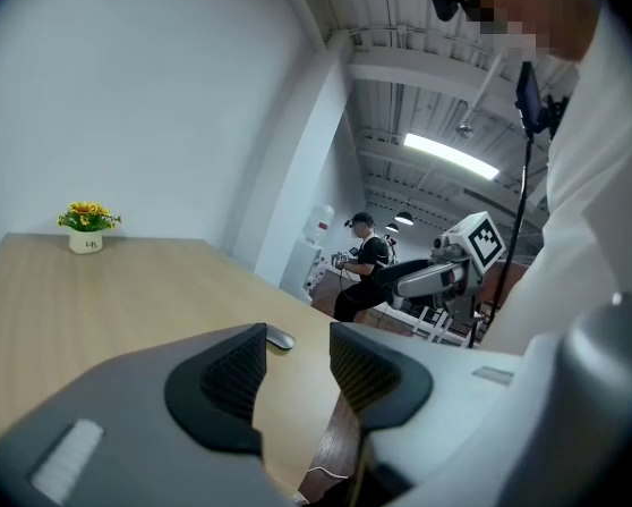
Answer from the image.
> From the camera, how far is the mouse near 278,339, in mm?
The depth is 427 mm.
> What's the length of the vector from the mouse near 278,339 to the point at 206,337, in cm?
Close to 40.8 cm.
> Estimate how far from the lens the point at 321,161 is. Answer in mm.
Its depth is about 1461 mm.
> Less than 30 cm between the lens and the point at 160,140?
Nope
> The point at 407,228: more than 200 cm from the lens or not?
Yep
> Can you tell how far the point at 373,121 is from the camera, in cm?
The point at 373,121 sits about 225.6 cm away.
